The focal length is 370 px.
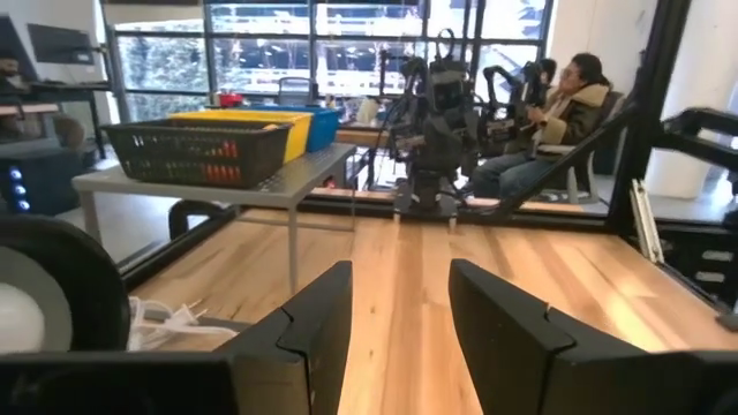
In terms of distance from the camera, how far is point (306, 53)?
4.052 m

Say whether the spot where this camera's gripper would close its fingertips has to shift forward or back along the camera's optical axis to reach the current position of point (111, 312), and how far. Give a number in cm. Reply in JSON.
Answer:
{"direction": "forward", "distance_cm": 12.8}

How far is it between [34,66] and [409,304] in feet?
14.749

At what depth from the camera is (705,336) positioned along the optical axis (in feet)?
1.351

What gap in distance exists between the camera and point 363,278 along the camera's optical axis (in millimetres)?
513

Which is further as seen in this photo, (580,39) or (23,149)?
(580,39)

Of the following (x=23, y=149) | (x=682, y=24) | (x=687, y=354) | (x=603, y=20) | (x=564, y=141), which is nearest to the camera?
(x=687, y=354)

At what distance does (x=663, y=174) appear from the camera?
3544 millimetres

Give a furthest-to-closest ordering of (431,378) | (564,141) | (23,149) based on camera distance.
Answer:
1. (23,149)
2. (564,141)
3. (431,378)

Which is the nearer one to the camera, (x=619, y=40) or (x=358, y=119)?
(x=358, y=119)

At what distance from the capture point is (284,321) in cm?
6.8

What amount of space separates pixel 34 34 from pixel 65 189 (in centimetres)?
151.8

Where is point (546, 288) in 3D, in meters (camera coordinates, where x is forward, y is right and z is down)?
(0.501, 0.235, 0.105)

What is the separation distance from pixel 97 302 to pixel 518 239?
610 millimetres

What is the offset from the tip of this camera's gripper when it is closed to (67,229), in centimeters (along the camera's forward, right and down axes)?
(10.7, -18.8, -0.8)

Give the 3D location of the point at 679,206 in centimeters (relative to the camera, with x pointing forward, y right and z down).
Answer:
(332.9, 278.1, -3.8)

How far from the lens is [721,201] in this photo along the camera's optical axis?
3.442 m

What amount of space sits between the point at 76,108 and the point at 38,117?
48.1 cm

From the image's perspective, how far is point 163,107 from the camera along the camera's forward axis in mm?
4296

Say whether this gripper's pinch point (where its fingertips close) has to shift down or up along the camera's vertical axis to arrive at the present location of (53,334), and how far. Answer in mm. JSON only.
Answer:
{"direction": "down", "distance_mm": 57}

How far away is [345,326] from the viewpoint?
0.089 m

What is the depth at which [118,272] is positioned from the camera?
24.2 cm

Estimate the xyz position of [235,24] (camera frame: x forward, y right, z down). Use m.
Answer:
(4.036, -1.477, -2.030)

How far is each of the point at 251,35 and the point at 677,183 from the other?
457.8cm

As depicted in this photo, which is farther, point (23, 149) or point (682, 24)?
point (23, 149)

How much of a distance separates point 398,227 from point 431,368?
1.209 feet

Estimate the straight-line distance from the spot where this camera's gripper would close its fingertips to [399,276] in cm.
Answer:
42.1
